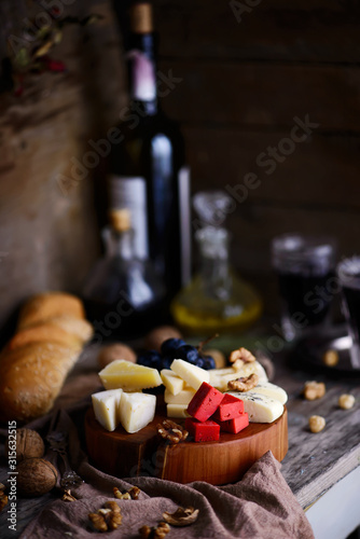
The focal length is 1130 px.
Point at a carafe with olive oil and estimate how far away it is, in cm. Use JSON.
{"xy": [215, 278], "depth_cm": 130.6}
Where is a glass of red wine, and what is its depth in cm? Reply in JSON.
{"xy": [304, 281], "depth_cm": 124.3}
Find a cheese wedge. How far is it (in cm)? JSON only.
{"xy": [128, 376], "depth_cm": 100.1}
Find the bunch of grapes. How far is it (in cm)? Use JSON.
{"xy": [174, 354], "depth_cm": 104.7}
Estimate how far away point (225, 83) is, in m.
1.321
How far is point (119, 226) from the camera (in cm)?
125.9
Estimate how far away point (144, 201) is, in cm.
128.1
